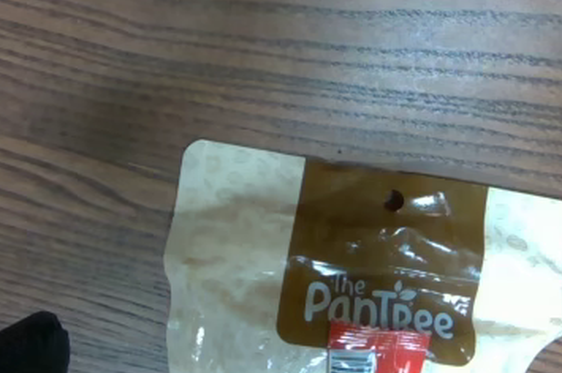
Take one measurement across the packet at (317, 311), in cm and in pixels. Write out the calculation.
Actual span ≈ 14.0 cm
Endpoints: (172, 288), (544, 347)
Apparent span = √((544 - 172)² + (347 - 288)²) = 377 px
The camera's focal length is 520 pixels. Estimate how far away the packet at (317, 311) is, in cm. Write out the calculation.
Depth = focal length · actual span / apparent span = 520 · 14.0 / 377 = 19.3 cm
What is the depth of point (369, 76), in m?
0.18
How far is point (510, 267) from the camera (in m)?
0.19
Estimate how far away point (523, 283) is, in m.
0.19
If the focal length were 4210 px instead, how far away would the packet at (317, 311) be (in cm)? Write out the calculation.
Depth = focal length · actual span / apparent span = 4210 · 14.0 / 377 = 156.3 cm
